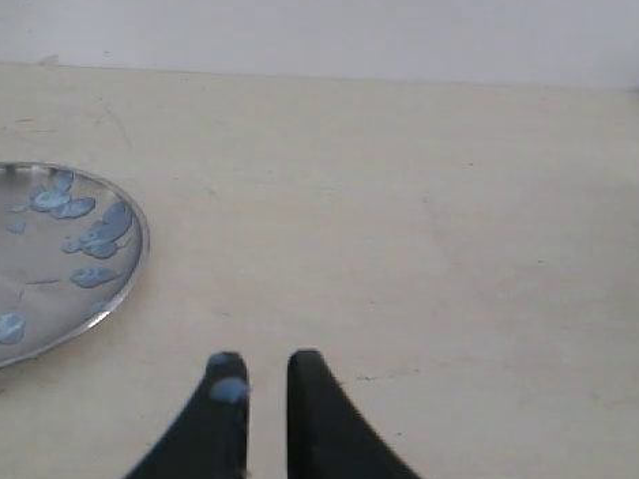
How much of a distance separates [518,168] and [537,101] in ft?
0.47

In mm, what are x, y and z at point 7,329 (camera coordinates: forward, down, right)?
(335, 46, -159)

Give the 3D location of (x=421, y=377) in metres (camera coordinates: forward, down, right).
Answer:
(0.343, 0.069, 0.051)

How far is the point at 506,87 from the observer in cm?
66.8

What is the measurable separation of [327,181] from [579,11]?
1.028ft

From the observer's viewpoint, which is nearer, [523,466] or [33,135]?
[523,466]

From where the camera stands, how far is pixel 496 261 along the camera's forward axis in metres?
0.43

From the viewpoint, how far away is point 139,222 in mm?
405

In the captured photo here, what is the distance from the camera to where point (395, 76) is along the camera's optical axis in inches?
26.09

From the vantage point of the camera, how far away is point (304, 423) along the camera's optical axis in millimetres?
93

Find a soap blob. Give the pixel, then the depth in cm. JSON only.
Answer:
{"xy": [228, 389], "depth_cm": 10.1}

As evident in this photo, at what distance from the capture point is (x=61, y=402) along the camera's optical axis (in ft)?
1.01

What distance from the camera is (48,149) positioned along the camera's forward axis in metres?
0.50

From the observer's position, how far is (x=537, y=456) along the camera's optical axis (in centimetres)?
31.1

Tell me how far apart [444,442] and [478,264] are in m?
0.14

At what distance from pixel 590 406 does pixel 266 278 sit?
180 mm

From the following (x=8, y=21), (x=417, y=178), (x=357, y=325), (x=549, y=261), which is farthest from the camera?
(x=8, y=21)

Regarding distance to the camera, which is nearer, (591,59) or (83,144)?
(83,144)
